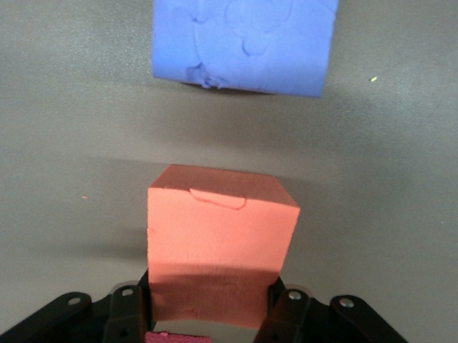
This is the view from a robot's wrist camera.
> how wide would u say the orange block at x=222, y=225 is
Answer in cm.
About 6.0 cm, judging by the image.
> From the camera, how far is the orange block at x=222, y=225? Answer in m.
It's about 0.116 m away.
